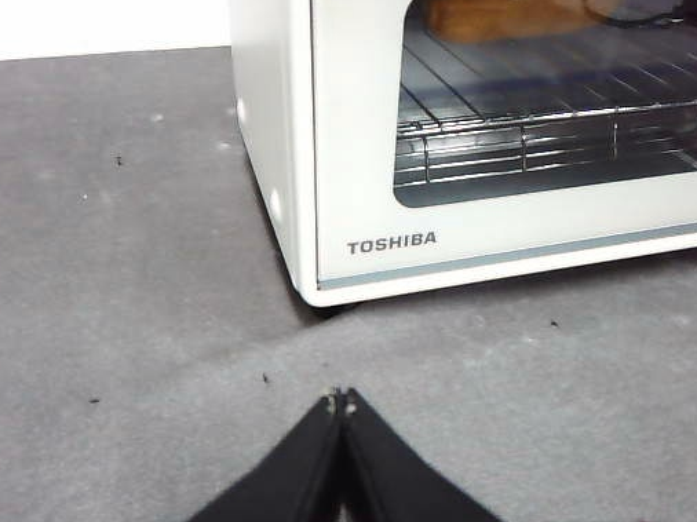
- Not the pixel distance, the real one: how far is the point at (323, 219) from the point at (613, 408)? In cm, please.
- 14.6 centimetres.
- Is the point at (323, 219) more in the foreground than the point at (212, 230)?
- Yes.
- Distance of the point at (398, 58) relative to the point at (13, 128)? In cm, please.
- 38.7 centimetres.
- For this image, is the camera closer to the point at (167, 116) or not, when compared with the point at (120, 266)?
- No.
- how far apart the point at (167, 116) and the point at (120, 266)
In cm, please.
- 21.4 centimetres.
